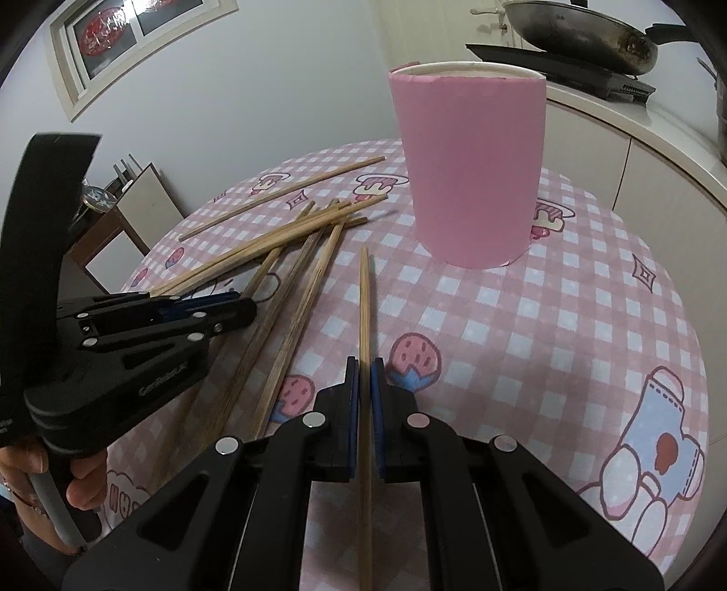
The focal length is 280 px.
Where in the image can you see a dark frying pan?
(581, 36)

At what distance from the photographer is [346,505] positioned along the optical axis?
9.4 cm

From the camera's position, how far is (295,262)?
0.629ft

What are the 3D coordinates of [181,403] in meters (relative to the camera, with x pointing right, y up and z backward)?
(-0.116, -0.069, -0.143)

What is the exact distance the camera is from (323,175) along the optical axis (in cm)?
27.2

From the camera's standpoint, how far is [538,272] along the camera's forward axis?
144mm

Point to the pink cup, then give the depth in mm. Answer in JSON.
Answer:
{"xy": [472, 167], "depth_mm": 109}

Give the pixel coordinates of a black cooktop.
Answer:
(567,73)

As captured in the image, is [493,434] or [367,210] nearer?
[493,434]

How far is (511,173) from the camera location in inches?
4.23

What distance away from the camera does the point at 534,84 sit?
0.075 m

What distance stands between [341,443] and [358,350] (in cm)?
7.1

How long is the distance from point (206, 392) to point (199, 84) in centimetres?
150.9

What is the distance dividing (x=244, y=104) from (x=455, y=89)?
1.487m

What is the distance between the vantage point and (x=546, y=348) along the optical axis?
0.116 m

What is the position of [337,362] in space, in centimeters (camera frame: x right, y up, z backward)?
(-1.2, -3.4, -14.0)

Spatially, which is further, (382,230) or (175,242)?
(175,242)

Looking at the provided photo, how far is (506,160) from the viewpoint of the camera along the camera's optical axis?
0.334ft

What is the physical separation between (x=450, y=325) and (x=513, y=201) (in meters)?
0.072

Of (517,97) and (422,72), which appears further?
(422,72)
